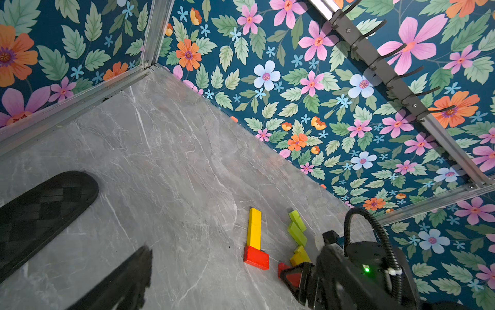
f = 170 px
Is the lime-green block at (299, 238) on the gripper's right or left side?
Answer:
right
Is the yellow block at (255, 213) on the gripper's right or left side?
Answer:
right
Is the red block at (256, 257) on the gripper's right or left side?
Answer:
right
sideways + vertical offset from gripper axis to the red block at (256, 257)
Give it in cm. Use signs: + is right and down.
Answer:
(3.7, 26.1)
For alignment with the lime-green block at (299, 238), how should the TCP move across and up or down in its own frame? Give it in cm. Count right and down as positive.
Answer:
(16.6, 31.6)
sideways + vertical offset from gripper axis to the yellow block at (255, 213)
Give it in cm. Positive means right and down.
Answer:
(3.9, 22.9)
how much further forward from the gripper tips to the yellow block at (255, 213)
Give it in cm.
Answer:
26.5
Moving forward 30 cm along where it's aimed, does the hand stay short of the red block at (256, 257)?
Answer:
Nope
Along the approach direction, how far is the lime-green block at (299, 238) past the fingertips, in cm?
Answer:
26.8
